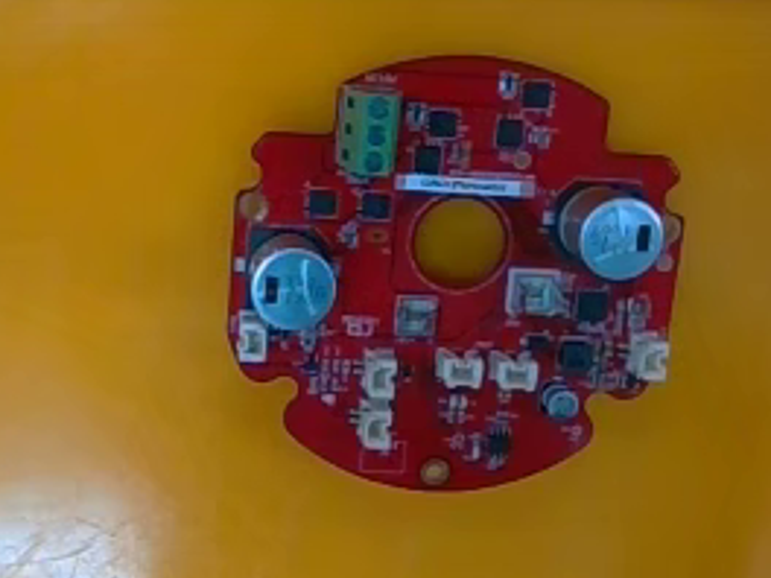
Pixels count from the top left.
[INFO] range to the board at column 454, row 272: 23 cm
[INFO] required jaw opening for the board at column 454, row 272: 9 cm
